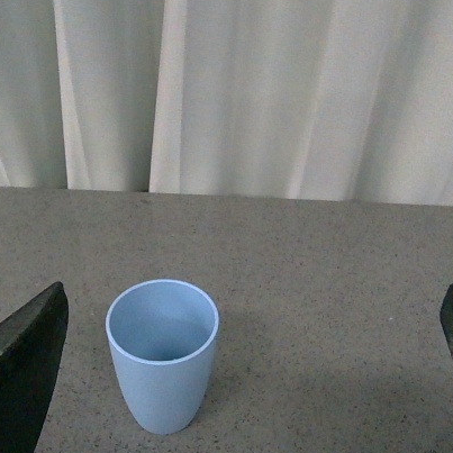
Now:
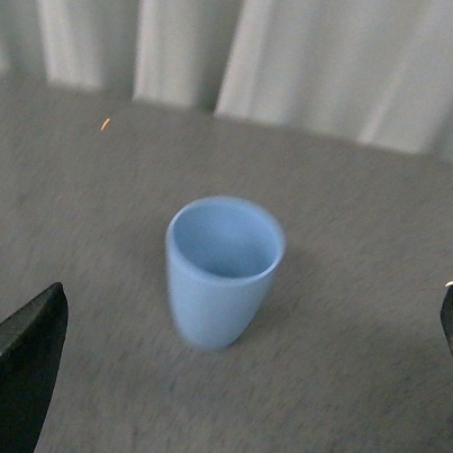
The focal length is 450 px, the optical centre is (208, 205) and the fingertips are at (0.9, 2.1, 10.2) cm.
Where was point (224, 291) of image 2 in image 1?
[171, 371]
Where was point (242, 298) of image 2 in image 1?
[191, 374]
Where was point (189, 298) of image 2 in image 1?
[139, 385]
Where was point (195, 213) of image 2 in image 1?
[129, 300]
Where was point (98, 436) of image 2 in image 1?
out of view
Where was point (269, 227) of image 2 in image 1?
[203, 300]
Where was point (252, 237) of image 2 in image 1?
[189, 313]
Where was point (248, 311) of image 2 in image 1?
[200, 386]
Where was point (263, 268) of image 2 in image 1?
[204, 340]
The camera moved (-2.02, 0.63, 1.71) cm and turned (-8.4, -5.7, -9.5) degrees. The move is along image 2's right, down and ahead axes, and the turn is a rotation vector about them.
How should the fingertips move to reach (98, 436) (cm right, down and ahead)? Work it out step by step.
Match in image 1: out of view, so can't triangulate
Depth by eye ~ 29.5 cm
Right of the camera ~ -7.3 cm
Down from the camera ~ 15.3 cm
From the fingertips = (right, down, depth) - fingertips = (-7.3, 15.3, 29.5) - (0.9, 2.1, 10.2) = (-8.2, 13.2, 19.3) cm
Would closing now pinch that exact spot? no
